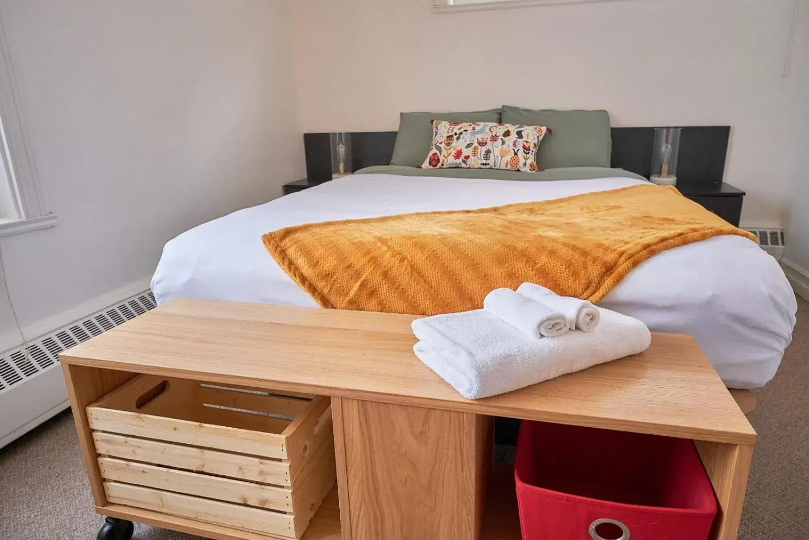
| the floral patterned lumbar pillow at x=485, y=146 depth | 2.7m |
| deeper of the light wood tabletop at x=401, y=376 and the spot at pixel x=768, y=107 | The spot at pixel x=768, y=107 |
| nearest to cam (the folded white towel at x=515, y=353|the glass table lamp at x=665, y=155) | The folded white towel |
